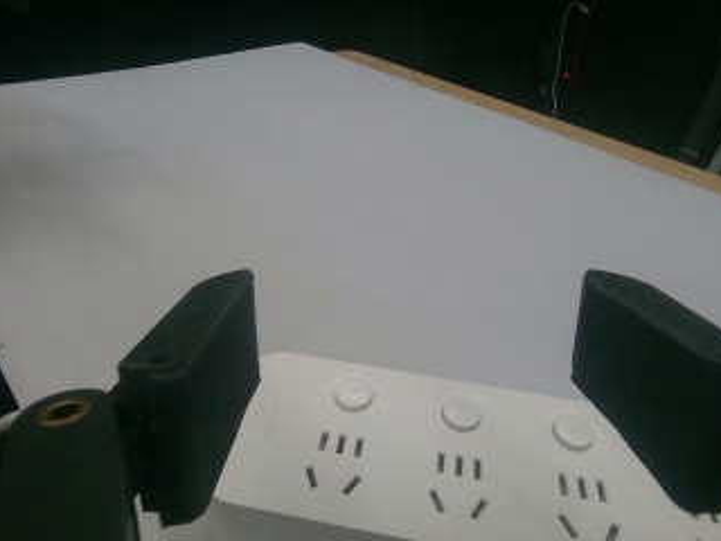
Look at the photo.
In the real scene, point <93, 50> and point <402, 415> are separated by 671 millimetres, point to point.
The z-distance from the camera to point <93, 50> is 634 millimetres.
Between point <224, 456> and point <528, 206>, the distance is 359 millimetres.
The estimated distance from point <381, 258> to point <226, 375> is 242 millimetres.
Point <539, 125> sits 573 millimetres from the camera.
